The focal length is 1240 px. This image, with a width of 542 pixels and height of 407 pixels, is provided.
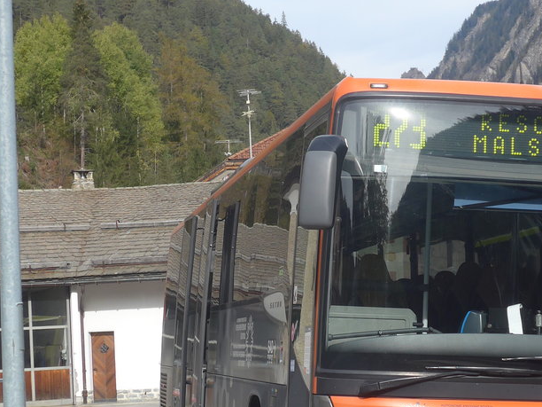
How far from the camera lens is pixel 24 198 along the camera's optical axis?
43373 millimetres

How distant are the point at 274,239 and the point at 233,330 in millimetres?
1691

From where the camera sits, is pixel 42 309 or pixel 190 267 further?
pixel 42 309

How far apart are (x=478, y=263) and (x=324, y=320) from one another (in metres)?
0.97

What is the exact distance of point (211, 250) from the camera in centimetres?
1210

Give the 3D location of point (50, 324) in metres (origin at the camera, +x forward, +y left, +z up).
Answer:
(36.94, 6.48, -3.59)

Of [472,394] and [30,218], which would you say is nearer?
[472,394]

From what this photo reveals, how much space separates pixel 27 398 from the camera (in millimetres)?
36674

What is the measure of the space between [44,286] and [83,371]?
2713mm

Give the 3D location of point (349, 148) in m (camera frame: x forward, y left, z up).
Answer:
(7.34, -0.46, 0.33)

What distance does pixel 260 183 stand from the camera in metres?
9.89

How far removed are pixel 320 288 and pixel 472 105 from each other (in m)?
1.47

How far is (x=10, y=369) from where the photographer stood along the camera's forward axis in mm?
8084

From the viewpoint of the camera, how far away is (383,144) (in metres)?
7.35

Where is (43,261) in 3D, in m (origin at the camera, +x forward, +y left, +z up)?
(37.48, 6.76, -1.73)

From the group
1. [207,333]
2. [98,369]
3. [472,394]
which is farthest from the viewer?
[98,369]

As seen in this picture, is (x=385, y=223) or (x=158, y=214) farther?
(x=158, y=214)

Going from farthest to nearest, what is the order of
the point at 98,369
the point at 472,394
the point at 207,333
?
the point at 98,369 → the point at 207,333 → the point at 472,394

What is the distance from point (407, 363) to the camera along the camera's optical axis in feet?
23.1

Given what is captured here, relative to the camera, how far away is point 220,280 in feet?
37.3

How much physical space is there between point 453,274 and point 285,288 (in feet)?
4.60

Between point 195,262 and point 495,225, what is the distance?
6.41m

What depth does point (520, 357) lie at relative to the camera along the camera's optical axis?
708 cm
